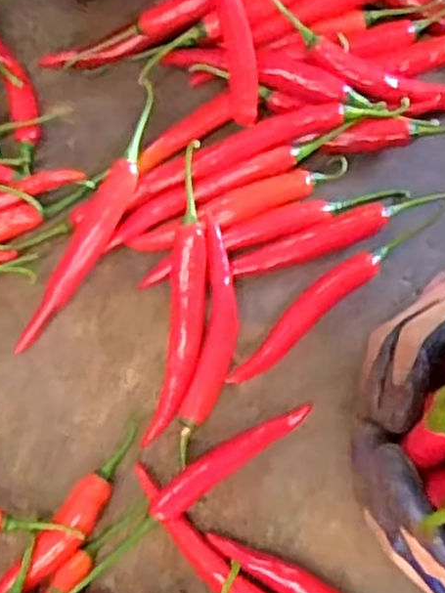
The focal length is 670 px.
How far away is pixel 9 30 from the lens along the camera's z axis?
1.541 ft

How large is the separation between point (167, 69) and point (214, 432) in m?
0.238

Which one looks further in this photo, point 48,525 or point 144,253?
point 144,253

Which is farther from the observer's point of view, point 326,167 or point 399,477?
point 326,167

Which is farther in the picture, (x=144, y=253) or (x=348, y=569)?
(x=144, y=253)

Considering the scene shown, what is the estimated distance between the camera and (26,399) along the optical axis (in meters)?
0.397

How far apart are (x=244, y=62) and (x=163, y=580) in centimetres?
30.9

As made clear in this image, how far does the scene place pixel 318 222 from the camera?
16.18 inches

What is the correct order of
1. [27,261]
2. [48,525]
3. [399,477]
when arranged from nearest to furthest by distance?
[399,477]
[48,525]
[27,261]

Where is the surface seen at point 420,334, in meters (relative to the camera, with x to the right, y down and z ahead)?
(0.088, 0.017, 0.297)

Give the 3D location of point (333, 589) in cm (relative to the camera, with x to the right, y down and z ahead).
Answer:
(6.2, 16.4, 36.3)

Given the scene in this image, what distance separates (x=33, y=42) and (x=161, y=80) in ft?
0.306

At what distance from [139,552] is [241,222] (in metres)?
0.203

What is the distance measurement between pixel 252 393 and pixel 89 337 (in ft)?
0.344

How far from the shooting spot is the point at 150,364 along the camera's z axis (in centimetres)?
40.4

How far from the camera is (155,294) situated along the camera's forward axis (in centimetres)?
41.2

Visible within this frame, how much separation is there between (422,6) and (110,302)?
28.1 cm

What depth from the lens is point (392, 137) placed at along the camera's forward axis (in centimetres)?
42.4

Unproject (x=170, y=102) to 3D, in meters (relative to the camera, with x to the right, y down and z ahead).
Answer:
(-0.035, -0.130, 0.461)

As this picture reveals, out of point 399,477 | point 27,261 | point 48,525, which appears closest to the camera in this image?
point 399,477

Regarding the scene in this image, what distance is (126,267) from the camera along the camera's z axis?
41.4 cm

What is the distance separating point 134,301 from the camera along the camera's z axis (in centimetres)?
41.3

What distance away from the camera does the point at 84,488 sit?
0.368 meters
